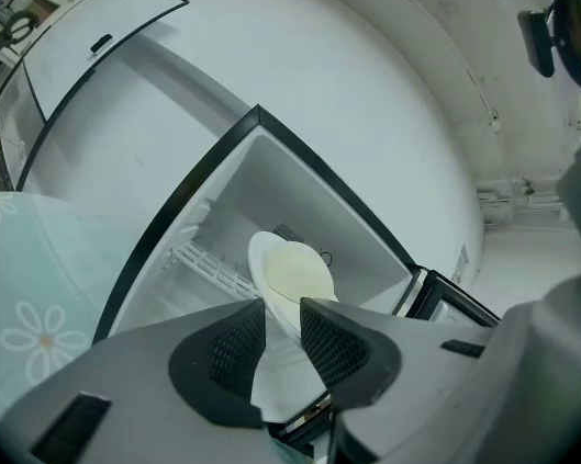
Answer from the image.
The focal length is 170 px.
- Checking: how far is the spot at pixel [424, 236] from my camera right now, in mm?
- 1079 mm
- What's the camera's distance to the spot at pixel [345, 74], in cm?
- 72.4 cm
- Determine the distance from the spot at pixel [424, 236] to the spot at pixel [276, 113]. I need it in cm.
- 131.2 cm
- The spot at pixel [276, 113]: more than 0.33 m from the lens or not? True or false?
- true
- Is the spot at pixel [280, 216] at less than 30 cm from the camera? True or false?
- false
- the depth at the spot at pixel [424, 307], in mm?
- 247 mm
